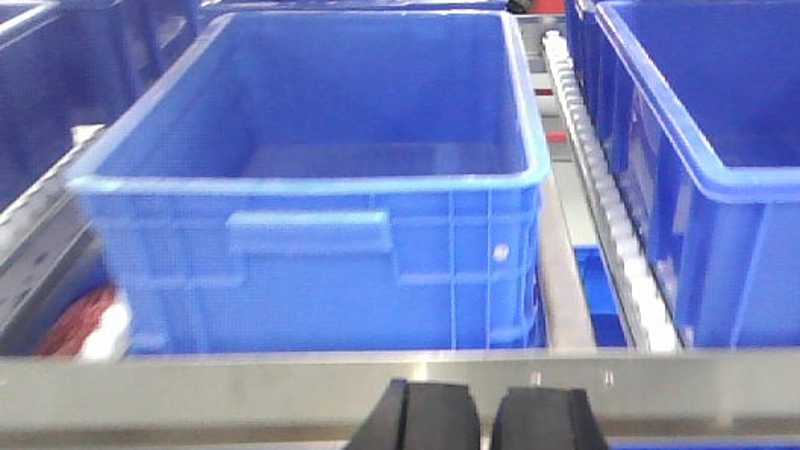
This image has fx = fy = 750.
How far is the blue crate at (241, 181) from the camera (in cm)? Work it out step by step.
Actual size ≈ 30.9 cm
Endpoints: (72, 184), (543, 177)
Apparent size = √((543 − 72)² + (184 − 177)²) = 471 px
Distance from the camera = focal length × actual size / apparent size = 750 × 30.9 / 471 = 49.2 cm
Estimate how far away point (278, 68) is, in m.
0.869
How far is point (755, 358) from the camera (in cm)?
57.1
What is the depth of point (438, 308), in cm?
55.4
